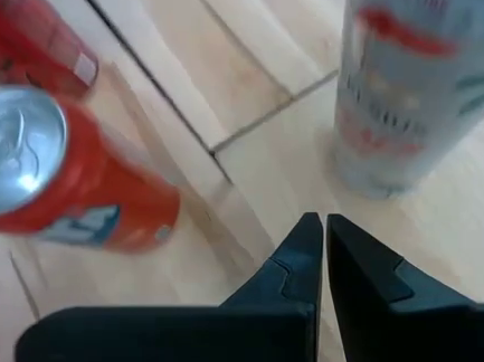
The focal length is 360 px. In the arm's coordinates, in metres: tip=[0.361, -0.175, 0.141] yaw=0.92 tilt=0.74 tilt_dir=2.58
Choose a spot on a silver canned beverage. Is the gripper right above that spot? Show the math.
Silver canned beverage: pixel (451, 31)
Spot straight below the gripper: (332, 277)
Error right in the image ≈ 0.027 m
Error up in the image ≈ 0.033 m
Image right, in the arm's axes = (cos(yaw), sin(yaw)) = (cos(0.92), sin(0.92)) = (0.606, 0.796)
Image up, in the arm's axes = (-sin(yaw), cos(yaw)) = (-0.796, 0.606)
Move = error right · image right + error up · image up = 0.027 · (0.606, 0.796) + 0.033 · (-0.796, 0.606) = (-0.010, 0.041) m
Target = tip + move = (0.361, -0.175) + (-0.010, 0.041) = (0.351, -0.134) m
Distance to move = √((-0.010)² + 0.041²) = 0.042 m
Lined up (within 0.02 m)? 0.042 ≥ 0.02, so no
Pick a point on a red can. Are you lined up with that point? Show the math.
Red can: pixel (6, 34)
Spot straight below the gripper: (332, 277)
Error right in the image ≈ -0.186 m
Error up in the image ≈ 0.130 m
Image right, in the arm's axes = (cos(yaw), sin(yaw)) = (cos(0.92), sin(0.92)) = (0.606, 0.796)
Image up, in the arm's axes = (-sin(yaw), cos(yaw)) = (-0.796, 0.606)
Move = error right · image right + error up · image up = -0.186 · (0.606, 0.796) + 0.130 · (-0.796, 0.606) = (-0.216, -0.069) m
Target = tip + move = (0.361, -0.175) + (-0.216, -0.069) = (0.145, -0.244) m
Distance to move = √((-0.216)² + (-0.069)²) = 0.227 m
Lined up (within 0.02 m)? 0.227 ≥ 0.02, so no
